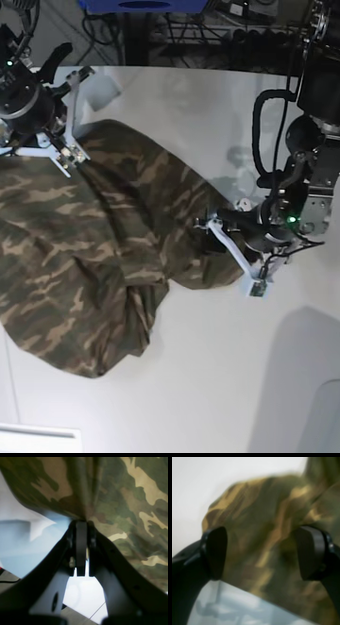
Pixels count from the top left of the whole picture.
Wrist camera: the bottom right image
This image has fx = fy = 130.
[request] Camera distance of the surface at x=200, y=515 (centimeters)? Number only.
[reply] 13
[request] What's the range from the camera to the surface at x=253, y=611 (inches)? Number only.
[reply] 5
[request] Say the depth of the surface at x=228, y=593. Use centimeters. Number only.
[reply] 13
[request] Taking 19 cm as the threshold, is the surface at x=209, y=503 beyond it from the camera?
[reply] No.
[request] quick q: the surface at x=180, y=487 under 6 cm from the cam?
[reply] No.
